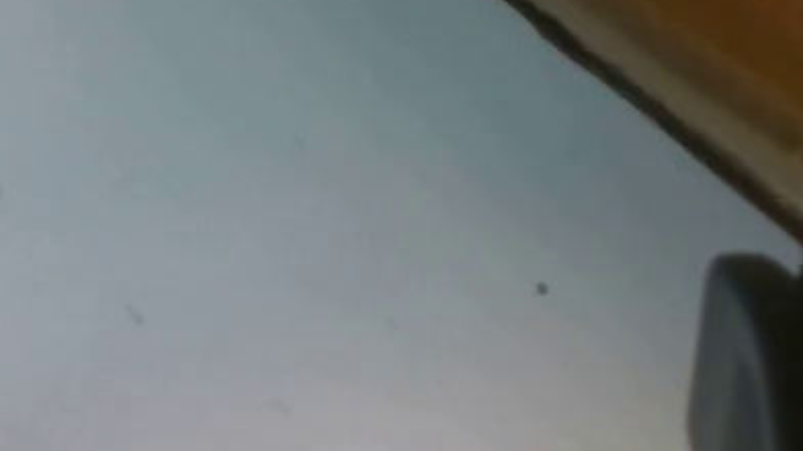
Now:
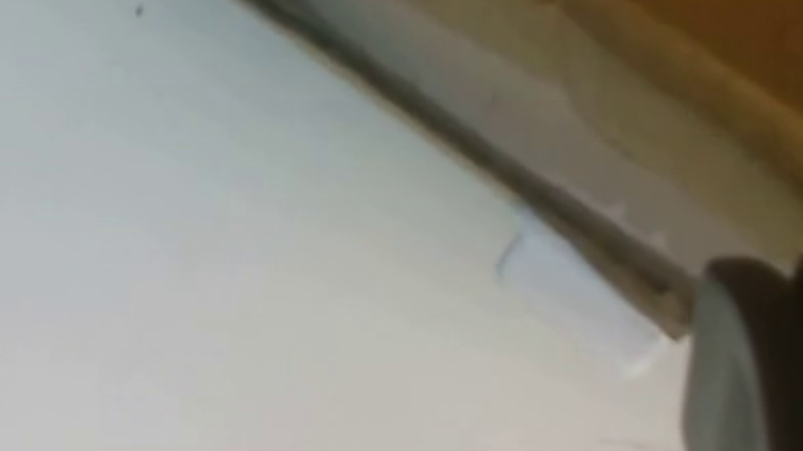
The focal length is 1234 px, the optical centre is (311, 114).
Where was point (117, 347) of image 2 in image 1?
[555, 149]
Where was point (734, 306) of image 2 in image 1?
on the gripper
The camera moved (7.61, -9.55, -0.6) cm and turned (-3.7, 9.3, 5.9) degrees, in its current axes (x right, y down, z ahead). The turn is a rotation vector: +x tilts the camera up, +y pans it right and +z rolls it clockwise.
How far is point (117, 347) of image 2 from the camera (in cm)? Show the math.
Same point in image 1: (555, 149)
Lens distortion: small
Without the rotation = (555, 149) rotated by (3.7, -9.3, -5.9) degrees = (350, 55)
Disparity in y = 55 − 347 = -292 px
Pixels from centre = 55 − 114 = -59 px
Depth = (focal length × move down − pixels from centre × move ahead) ÷ disparity = (1234 × (-9.55) − (-59) × (-0.6)) ÷ (-292) = (-11784.7 − 35.4) ÷ (-292) = -11820.1 ÷ (-292) = 40.5 cm
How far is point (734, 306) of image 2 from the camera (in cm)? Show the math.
Same point in image 1: it moves with the camera, so can't triangulate
Depth by eye ≈ 10.6 cm
